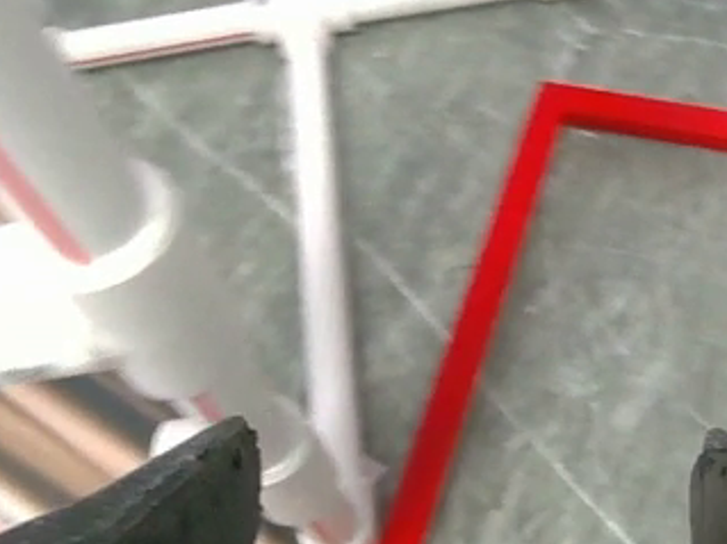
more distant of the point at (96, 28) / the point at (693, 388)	The point at (96, 28).
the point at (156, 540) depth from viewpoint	10.7 cm.
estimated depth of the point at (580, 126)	61.4 cm.
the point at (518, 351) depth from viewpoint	54.6 cm.
